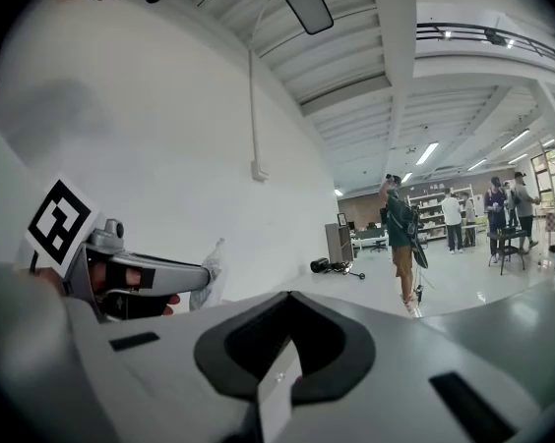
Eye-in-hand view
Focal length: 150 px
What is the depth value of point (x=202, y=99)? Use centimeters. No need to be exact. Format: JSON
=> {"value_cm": 47}
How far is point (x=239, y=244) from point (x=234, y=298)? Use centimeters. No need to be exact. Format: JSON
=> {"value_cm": 20}
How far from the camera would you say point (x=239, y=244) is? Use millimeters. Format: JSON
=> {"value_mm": 573}
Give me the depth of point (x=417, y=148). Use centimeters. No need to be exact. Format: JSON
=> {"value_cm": 249}
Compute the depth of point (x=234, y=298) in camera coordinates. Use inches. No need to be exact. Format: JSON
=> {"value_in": 20}
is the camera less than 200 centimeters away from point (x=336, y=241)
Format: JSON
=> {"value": true}
